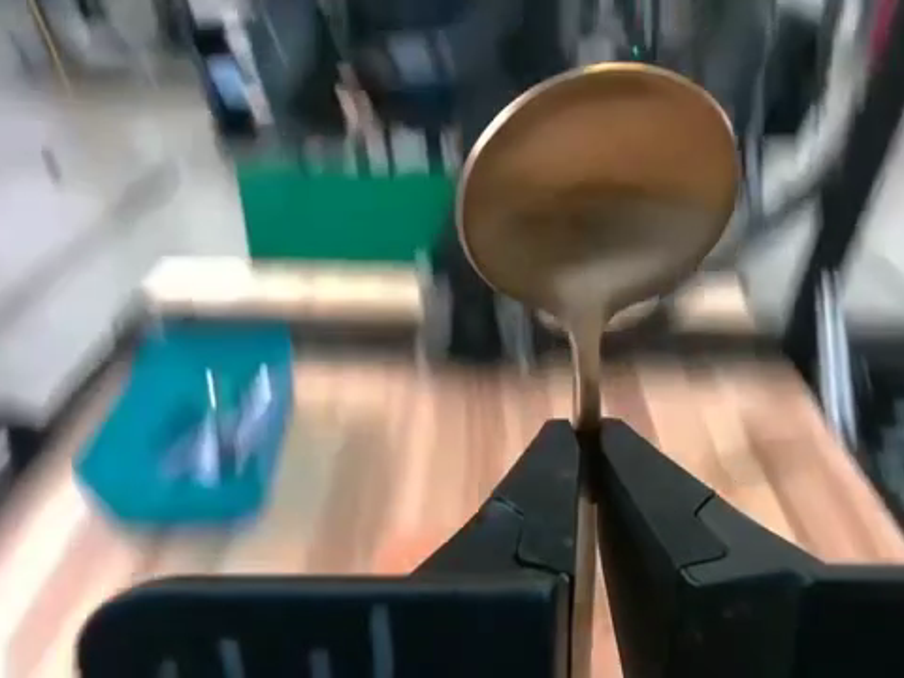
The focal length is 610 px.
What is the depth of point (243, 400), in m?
0.577
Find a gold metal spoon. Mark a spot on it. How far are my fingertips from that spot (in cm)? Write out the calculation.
Where the fingertips would meet: pixel (584, 450), depth ≈ 11.0 cm
Gold metal spoon: pixel (601, 189), depth ≈ 9.5 cm
Forward = object depth − fingertip depth = 9.5 − 11.0 = -1.5 cm
Right of the fingertips ≈ 0.1 cm
Down from the fingertips ≈ -4.3 cm
Distance = √(forward² + right² + down²) = √((-1.5)² + 0.1² + (-4.3)²) = 4.6 cm
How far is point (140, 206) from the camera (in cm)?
297.7
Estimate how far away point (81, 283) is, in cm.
237.5
